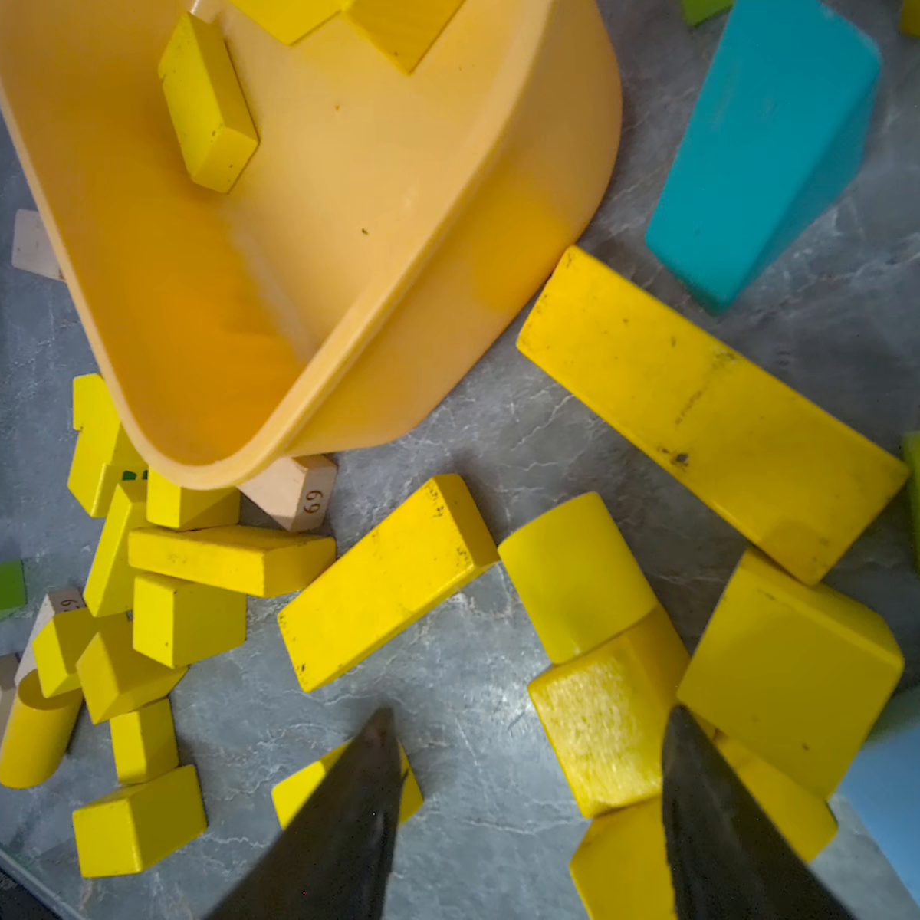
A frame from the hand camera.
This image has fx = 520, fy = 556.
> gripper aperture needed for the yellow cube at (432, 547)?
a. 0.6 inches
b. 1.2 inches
b
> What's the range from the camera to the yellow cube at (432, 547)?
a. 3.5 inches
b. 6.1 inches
b
